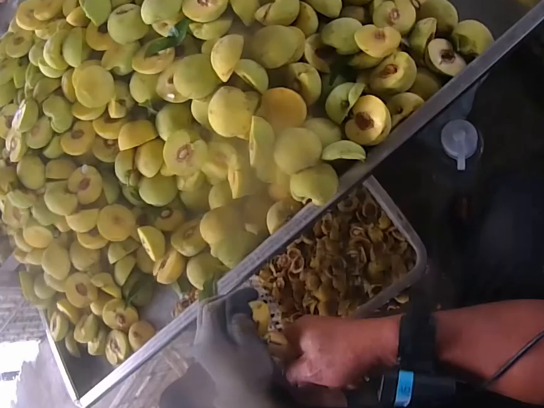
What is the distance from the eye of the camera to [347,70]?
1.551 ft

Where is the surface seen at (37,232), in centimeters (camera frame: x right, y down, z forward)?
(-40.5, 4.4, 57.6)

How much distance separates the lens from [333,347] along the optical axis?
1.108ft

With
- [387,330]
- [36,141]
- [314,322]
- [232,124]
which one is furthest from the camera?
[36,141]

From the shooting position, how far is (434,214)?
76.8 centimetres

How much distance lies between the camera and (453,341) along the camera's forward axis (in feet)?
0.990

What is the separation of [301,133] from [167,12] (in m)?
0.237

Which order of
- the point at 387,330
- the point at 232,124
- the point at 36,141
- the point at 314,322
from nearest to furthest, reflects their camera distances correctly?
1. the point at 387,330
2. the point at 314,322
3. the point at 232,124
4. the point at 36,141

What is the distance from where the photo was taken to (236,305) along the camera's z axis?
0.382 m

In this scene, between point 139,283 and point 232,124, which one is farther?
point 139,283

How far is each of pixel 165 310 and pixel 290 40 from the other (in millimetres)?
444

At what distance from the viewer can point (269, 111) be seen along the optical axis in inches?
18.12

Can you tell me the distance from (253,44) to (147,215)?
0.310m

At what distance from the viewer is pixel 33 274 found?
2.259 ft

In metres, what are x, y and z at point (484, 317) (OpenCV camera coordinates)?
(0.190, 0.100, 0.297)

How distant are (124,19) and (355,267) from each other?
57.1 centimetres

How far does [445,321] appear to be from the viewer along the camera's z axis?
31.0cm

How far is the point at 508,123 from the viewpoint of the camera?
0.742 meters

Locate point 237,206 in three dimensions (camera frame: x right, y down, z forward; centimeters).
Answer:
(-4.7, 0.4, 52.9)

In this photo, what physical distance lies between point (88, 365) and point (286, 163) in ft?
1.782

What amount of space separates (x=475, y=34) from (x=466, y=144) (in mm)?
214
